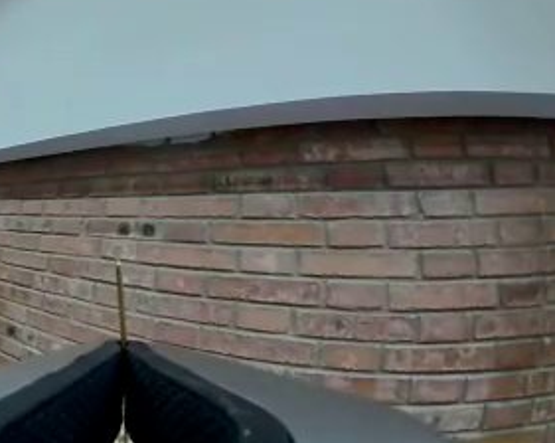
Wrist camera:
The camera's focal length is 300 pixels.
What's the camera depth reading for the spot at pixel (407, 216)? 0.646 meters
Quick check: how far is the spot at pixel (202, 218) from the spot at pixel (293, 177)? 0.220 meters
In three-dimensional space, how far apart are the spot at pixel (10, 182) and the spot at pixel (297, 103)? 0.960 meters
Estimate how far from the lens the spot at pixel (307, 297) is. 0.630 meters
What is the direct line distance between the spot at pixel (307, 297) and the spot at pixel (324, 269)? 0.064 meters
